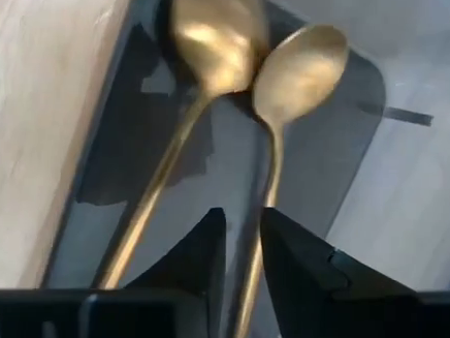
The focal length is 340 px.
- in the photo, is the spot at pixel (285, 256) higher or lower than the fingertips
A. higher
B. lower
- B
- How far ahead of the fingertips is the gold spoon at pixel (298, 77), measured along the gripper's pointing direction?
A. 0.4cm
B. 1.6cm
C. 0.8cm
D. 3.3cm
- D
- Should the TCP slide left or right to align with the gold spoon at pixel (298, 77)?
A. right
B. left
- A
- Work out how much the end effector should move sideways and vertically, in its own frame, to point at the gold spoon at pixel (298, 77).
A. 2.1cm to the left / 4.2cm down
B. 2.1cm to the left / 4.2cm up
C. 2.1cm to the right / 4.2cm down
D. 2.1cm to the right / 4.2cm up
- D
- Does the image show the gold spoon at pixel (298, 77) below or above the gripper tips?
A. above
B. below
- A
